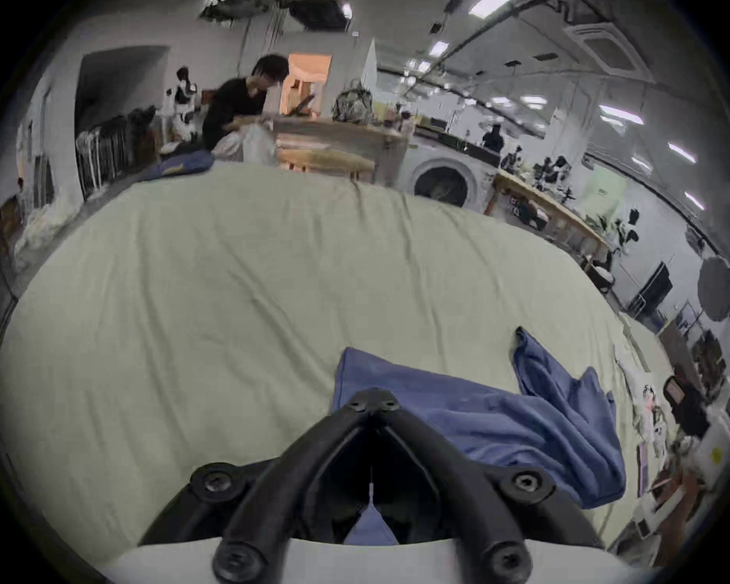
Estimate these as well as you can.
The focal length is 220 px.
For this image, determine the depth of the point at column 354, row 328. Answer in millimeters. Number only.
278

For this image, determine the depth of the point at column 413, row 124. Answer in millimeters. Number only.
1001

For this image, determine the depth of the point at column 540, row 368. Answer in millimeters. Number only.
269

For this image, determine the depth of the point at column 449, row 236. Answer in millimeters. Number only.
538

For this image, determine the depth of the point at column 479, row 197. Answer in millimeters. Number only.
1239

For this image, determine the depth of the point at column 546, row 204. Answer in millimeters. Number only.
1167

